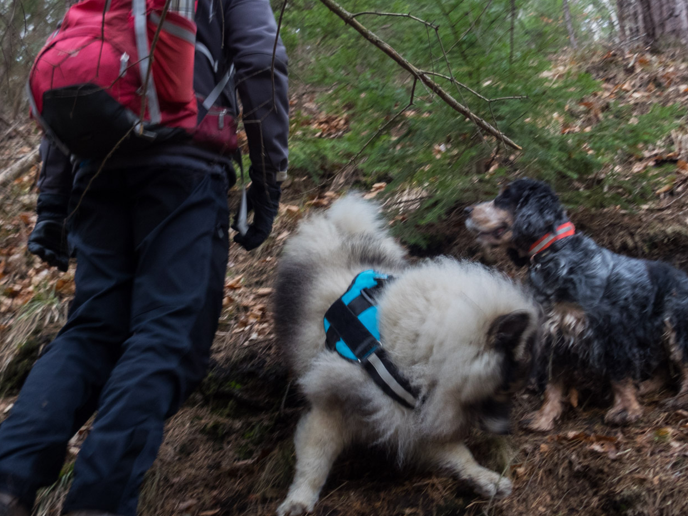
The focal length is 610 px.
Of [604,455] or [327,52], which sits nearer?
[604,455]

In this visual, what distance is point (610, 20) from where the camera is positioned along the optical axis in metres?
10.8

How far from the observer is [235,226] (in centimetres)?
316

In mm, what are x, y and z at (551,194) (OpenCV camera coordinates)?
(1327, -404, 3767)

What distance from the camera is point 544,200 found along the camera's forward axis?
373 centimetres

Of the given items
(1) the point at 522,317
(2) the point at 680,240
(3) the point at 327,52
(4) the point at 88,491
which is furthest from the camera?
(3) the point at 327,52

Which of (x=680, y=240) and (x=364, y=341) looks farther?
(x=680, y=240)

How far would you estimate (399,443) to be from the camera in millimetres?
2945

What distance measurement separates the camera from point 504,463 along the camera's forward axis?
3.20 metres

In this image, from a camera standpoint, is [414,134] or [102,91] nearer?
[102,91]

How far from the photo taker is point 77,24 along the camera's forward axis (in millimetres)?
2649

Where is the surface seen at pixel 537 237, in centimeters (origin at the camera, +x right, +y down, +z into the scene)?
(123, -13, 377)

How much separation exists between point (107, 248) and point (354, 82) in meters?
2.54

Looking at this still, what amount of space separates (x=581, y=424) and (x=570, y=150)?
1.94 m

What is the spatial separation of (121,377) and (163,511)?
1152mm

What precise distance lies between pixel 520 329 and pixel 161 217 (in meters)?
1.66

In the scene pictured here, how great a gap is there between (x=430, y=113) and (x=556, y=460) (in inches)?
100

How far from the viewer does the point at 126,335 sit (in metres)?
2.84

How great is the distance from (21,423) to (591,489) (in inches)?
96.5

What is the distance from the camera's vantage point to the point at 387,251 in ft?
12.4

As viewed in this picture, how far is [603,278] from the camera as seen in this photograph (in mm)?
3624

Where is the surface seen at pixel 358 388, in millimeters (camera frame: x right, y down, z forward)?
(77, 619, 2939)

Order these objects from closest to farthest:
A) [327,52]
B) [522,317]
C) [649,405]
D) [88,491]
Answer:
[88,491], [522,317], [649,405], [327,52]
